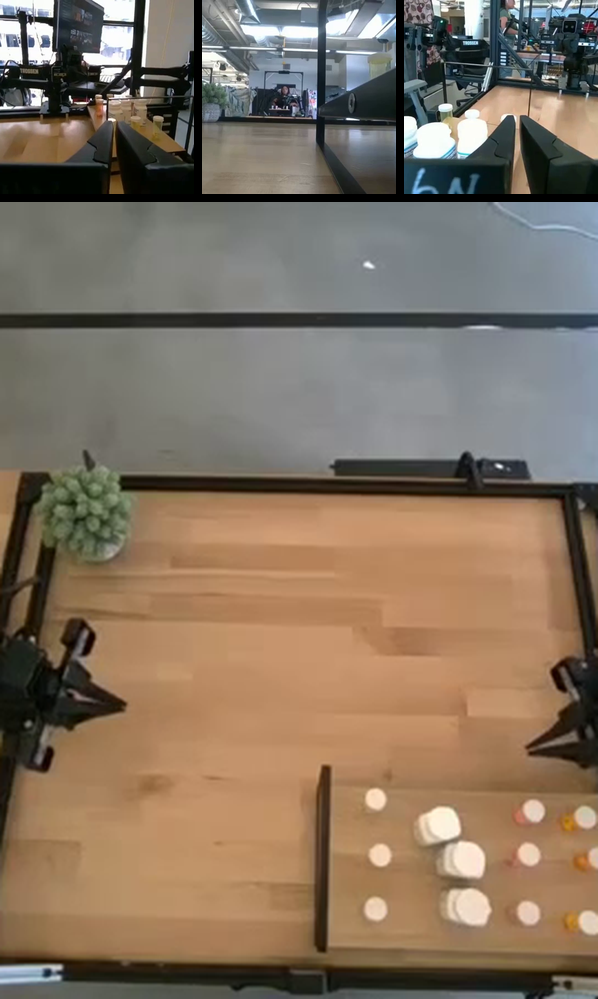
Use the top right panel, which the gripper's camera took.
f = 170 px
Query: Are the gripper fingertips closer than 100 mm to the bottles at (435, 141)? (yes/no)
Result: No
